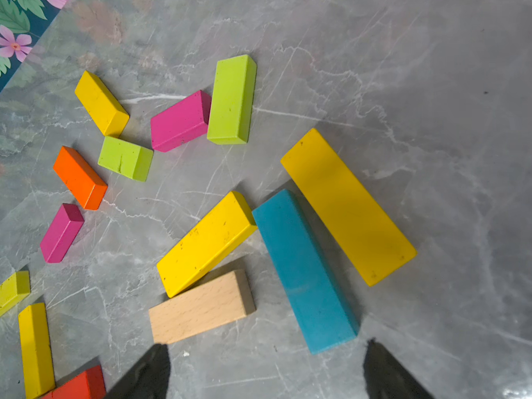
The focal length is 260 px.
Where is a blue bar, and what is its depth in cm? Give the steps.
Pixel: (304, 270)
Edge pixels: (280, 280), (325, 261)
Size in the image = √((325 - 280)² + (280 - 261)²) = 49 px
Real size ≈ 2.9 cm
Depth = focal length × real size / size in the image = 260 × 2.9 / 49 = 15.4 cm
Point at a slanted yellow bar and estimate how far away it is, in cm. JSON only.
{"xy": [204, 244], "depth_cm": 19.7}
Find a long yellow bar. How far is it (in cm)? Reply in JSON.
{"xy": [347, 207], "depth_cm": 15.1}
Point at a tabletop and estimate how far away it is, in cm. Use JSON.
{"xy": [480, 183], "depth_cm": 13.4}
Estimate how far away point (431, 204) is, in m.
0.143
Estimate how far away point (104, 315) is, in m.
0.262
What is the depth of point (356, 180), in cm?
15.0
